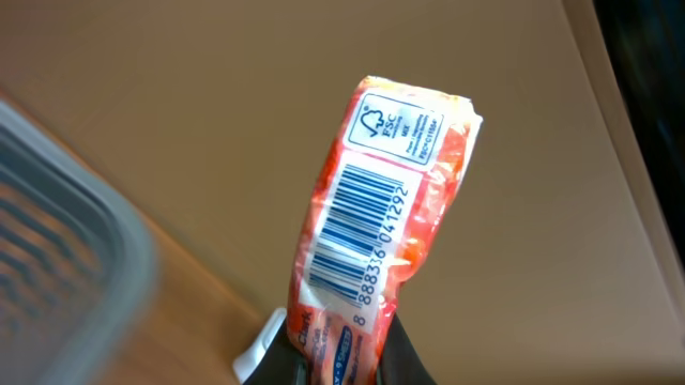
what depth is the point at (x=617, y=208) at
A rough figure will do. 641 millimetres
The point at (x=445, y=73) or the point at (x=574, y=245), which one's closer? the point at (x=445, y=73)
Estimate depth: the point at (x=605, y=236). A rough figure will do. 673 millimetres
